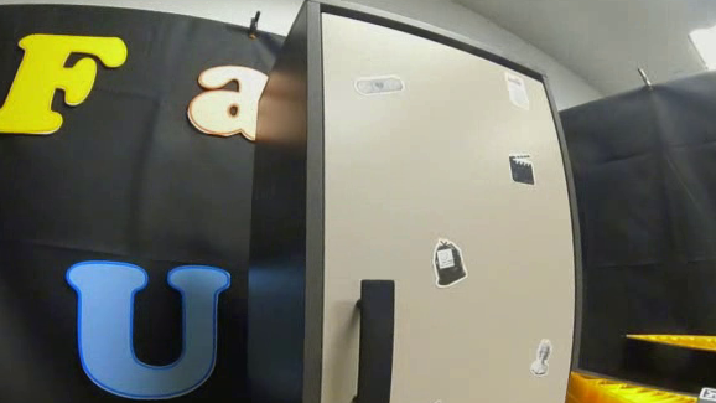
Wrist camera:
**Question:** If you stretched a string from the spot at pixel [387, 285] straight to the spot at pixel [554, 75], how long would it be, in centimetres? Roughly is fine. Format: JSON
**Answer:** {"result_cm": 233}

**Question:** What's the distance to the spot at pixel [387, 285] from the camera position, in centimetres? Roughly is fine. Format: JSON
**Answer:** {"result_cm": 31}

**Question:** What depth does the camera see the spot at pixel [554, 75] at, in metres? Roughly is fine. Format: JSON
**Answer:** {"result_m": 2.08}

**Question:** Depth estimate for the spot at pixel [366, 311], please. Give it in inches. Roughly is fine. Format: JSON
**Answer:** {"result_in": 12}

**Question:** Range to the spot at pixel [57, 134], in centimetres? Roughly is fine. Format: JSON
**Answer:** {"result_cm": 63}

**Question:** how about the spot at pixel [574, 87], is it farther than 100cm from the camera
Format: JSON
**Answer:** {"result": true}

